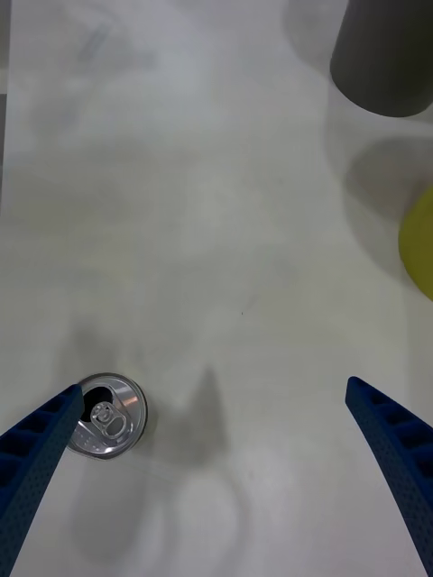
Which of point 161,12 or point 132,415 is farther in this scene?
point 161,12

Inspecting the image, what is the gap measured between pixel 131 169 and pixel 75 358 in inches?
8.44

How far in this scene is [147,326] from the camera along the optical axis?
33.6cm

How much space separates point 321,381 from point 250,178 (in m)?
0.23

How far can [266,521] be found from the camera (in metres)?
0.29

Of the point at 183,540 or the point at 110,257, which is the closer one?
the point at 183,540

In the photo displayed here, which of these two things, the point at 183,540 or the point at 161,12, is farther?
the point at 161,12

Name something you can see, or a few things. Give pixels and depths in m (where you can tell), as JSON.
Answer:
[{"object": "can", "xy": [108, 426], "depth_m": 0.211}, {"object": "gray bin", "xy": [383, 54], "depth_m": 0.405}, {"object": "green bin", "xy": [420, 238]}]

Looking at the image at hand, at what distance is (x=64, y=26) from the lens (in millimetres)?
465

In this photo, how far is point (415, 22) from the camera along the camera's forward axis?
0.36m

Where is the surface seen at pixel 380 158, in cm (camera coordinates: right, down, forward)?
(20.6, -16.4, 43.3)

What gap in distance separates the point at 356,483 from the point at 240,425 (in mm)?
111

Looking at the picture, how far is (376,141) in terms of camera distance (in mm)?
443

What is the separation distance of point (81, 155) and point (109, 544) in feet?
1.24

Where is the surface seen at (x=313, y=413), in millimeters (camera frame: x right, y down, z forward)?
(91, 111, 321)

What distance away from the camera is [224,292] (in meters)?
0.35

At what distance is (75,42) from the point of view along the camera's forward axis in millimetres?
458

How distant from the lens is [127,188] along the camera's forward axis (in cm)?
38.8
